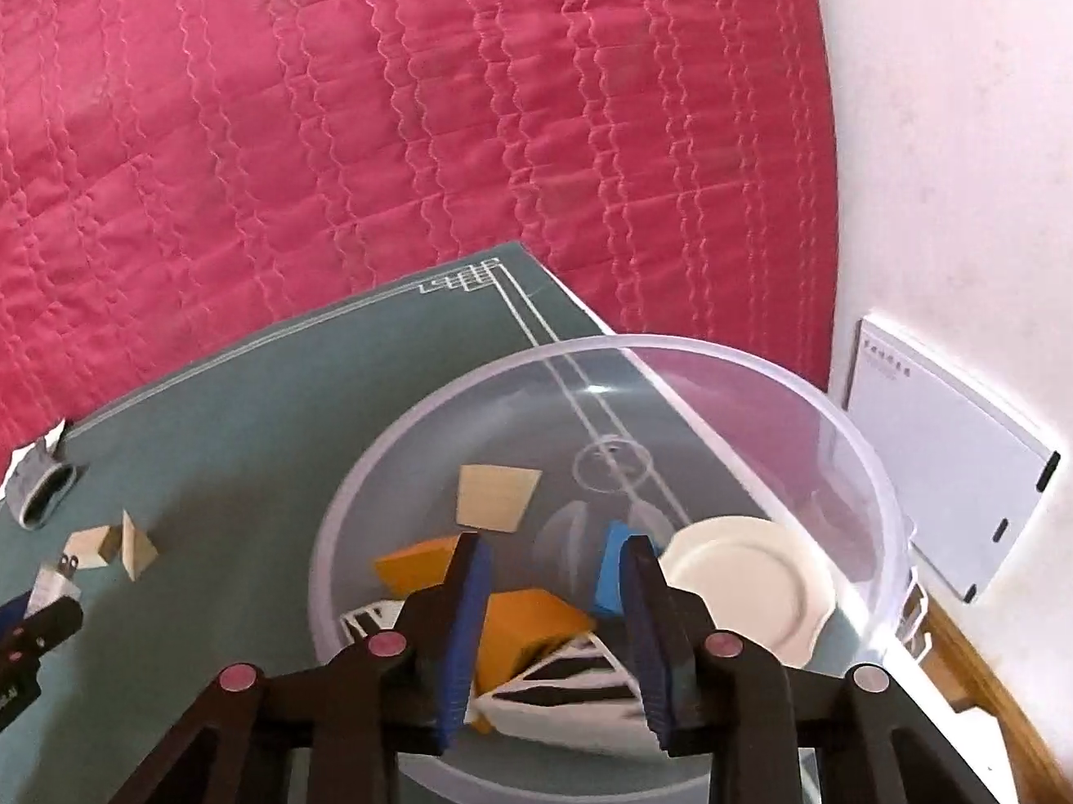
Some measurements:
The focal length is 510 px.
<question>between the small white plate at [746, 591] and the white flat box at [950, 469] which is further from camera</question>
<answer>white flat box</answer>
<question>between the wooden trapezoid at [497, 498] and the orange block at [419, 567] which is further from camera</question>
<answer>wooden trapezoid</answer>
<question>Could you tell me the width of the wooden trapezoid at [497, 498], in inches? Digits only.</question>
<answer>1.3</answer>
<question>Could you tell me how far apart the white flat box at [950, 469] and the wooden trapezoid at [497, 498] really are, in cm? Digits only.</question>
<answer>71.9</answer>
